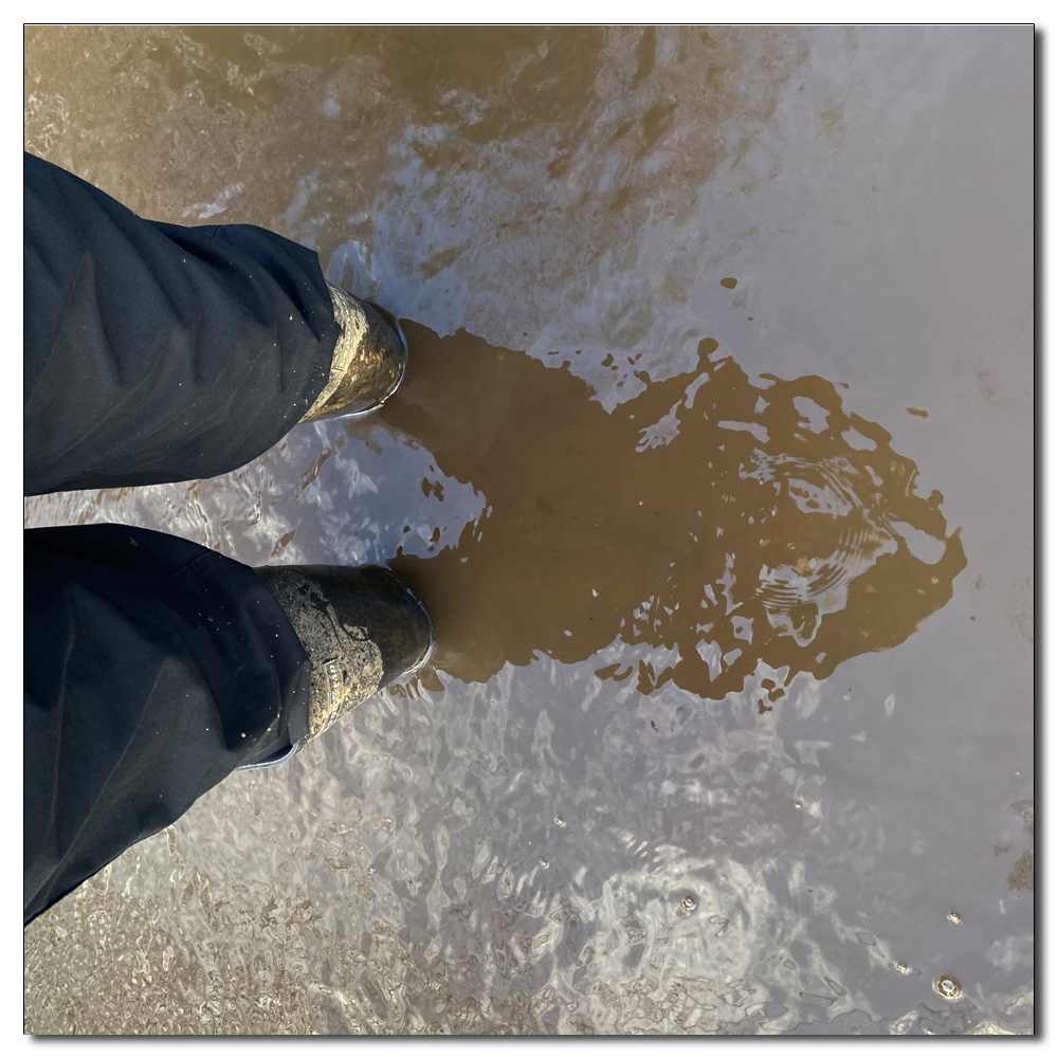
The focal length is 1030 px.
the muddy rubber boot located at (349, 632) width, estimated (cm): 11
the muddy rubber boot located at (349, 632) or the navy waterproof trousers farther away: muddy rubber boot
